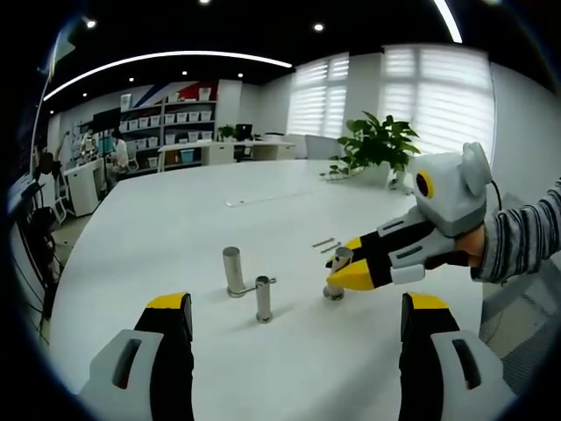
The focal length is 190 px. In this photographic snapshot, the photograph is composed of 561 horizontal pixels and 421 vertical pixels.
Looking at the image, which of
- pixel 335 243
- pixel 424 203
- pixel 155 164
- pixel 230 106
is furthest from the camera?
pixel 230 106

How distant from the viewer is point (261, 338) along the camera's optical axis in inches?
6.25

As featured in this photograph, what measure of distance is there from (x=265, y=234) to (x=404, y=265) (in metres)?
0.260

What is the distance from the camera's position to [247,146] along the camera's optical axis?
378.5 cm

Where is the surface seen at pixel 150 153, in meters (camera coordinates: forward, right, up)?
(3.444, -3.567, 1.541)

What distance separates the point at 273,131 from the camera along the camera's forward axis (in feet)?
15.169

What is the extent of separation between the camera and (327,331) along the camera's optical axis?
6.83 inches

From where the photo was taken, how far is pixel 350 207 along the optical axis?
52.4 centimetres

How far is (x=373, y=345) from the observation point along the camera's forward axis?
0.501 feet

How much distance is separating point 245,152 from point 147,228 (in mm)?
3810

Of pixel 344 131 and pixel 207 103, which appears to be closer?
pixel 344 131

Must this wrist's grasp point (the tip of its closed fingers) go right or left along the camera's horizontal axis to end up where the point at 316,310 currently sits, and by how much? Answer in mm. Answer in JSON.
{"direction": "right", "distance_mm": 24}

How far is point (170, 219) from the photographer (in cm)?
35.7

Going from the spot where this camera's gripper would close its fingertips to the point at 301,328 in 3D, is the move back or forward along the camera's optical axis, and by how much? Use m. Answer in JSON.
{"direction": "forward", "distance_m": 0.061}

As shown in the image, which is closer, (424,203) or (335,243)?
(424,203)

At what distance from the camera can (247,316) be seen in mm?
183

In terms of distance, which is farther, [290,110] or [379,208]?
[290,110]

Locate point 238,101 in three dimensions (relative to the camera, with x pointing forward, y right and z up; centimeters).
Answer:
(451.5, -158.0, 328.9)

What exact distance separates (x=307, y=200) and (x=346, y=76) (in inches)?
129.51

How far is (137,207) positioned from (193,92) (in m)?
5.222

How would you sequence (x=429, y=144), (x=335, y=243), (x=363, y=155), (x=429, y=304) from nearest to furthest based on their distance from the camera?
(x=429, y=304) → (x=335, y=243) → (x=363, y=155) → (x=429, y=144)

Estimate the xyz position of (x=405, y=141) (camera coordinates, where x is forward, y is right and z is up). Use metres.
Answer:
(0.720, 0.531, 0.347)

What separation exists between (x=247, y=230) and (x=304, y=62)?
471.4cm

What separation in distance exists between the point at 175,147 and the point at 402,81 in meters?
3.609

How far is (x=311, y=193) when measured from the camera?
0.613 m

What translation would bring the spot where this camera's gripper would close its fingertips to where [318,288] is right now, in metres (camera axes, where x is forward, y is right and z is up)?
(0.120, 0.030, -0.040)

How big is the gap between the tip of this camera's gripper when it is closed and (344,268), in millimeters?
75
